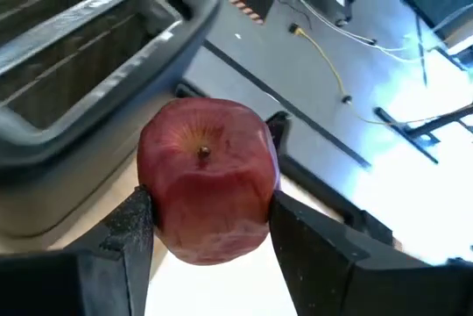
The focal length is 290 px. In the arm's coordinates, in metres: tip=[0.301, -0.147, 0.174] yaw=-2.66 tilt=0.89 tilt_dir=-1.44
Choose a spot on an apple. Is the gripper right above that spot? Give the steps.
Apple: at (207, 180)
Going straight down, the gripper lands at: (222, 206)
Offset right in the image ~ -0.014 m
Offset up in the image ~ 0.003 m
Image right, in the arm's axes = (cos(yaw), sin(yaw)) = (cos(-2.66), sin(-2.66)) = (-0.886, -0.463)
Image up, in the arm's axes = (-sin(yaw), cos(yaw)) = (0.463, -0.886)
Move = offset right * image right + offset up * image up = -0.014 * (-0.886, -0.463) + 0.003 * (0.463, -0.886) = (0.014, 0.004) m
Goal = tip + move = (0.301, -0.147) + (0.014, 0.004) = (0.315, -0.143) m
Distance to move = sqrt(0.014**2 + 0.004**2) = 0.015 m
Lined up (within 0.02 m)? 0.015 < 0.02, so yes
